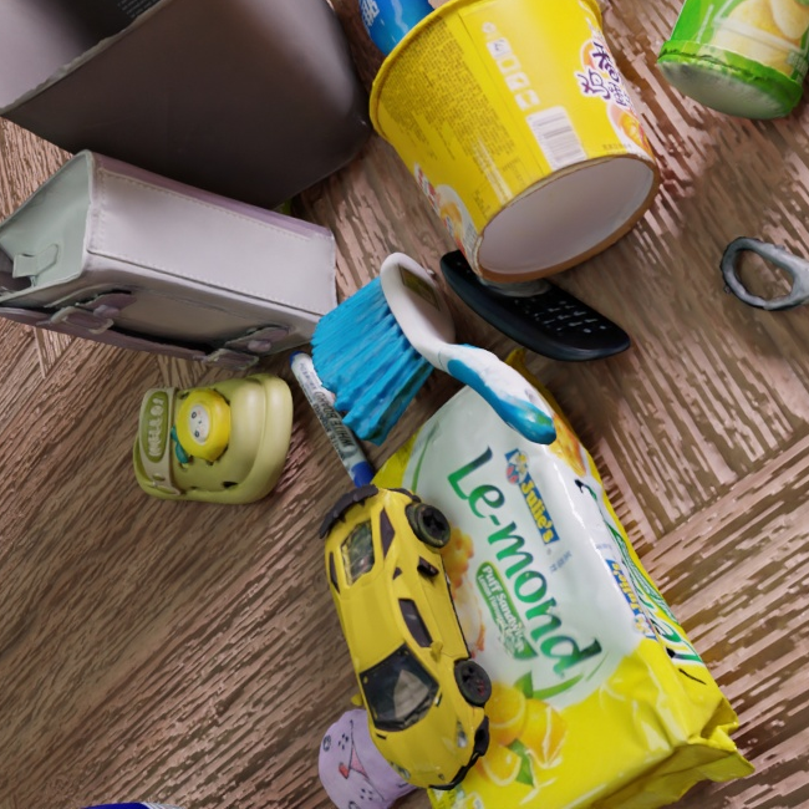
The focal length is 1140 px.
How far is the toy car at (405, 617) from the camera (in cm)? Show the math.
Opposite edges: (368, 484), (452, 787)
True size ~ 15.8 cm
Apparent size = sqrt((452 - 368)**2 + (787 - 484)**2) = 314 px
Depth = focal length * true size / apparent size = 1140 * 15.8 / 314 = 57.4 cm
